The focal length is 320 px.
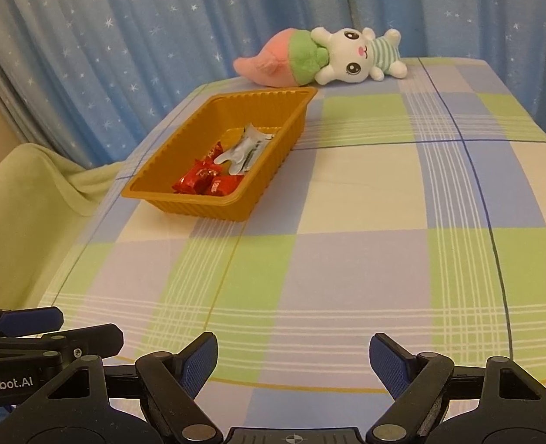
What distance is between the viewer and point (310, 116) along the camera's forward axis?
554 mm

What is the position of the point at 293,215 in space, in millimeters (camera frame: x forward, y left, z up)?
(390, -24, 7)

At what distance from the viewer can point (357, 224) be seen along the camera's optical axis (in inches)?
13.81

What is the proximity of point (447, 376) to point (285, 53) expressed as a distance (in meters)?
0.643

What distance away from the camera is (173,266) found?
39.0cm

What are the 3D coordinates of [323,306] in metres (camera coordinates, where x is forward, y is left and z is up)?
(0.291, -0.046, -0.078)

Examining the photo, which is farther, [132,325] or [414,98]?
[414,98]

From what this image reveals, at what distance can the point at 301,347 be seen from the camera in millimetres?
269

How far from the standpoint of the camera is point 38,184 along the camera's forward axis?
1106 millimetres

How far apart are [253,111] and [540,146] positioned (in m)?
0.475

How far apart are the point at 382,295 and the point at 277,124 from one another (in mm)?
364

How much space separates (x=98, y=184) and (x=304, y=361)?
1225mm

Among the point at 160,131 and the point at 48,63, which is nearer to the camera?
the point at 160,131

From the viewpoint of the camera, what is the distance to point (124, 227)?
1.591 ft

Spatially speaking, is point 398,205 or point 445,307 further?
point 398,205

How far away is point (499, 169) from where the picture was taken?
0.345 metres

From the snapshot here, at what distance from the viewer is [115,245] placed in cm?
46.0
